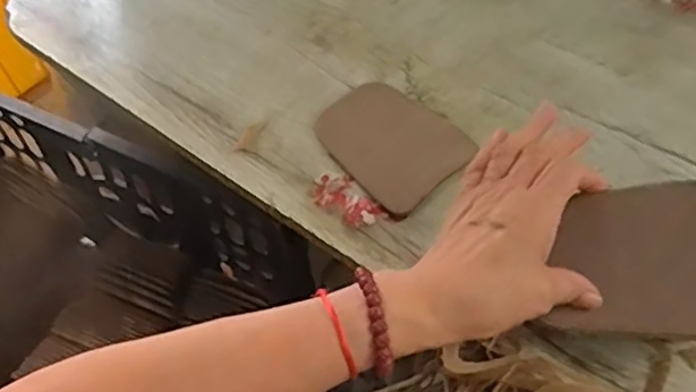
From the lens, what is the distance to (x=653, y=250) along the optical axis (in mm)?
427

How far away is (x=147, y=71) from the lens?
0.63 meters

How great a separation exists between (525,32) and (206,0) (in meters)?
0.29

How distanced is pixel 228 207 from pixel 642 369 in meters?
0.39

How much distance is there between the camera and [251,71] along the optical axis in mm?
619

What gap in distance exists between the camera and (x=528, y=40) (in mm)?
621

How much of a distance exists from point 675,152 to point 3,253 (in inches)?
27.77

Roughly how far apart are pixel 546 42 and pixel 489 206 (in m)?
0.27

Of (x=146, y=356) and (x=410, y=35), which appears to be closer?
(x=146, y=356)

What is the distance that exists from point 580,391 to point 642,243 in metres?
0.10

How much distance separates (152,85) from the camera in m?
0.61

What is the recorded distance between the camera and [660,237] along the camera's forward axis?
0.43 metres

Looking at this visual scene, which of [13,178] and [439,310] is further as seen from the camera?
[13,178]

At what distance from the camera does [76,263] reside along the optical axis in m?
0.90

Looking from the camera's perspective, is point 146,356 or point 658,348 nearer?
point 146,356

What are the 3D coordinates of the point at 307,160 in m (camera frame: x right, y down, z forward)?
(-0.031, -0.028, 0.558)

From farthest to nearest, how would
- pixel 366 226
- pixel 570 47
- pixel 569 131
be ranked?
pixel 570 47 > pixel 366 226 > pixel 569 131

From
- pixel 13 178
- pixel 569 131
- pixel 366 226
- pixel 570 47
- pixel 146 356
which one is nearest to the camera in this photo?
pixel 146 356

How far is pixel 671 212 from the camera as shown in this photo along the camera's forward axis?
0.42m

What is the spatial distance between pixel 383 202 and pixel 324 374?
192mm

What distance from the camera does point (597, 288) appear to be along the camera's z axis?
43.2 cm

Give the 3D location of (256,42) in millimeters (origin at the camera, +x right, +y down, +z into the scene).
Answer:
(-81, -136, 638)

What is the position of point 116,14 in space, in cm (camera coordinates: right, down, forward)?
(-21.2, -16.6, 66.0)
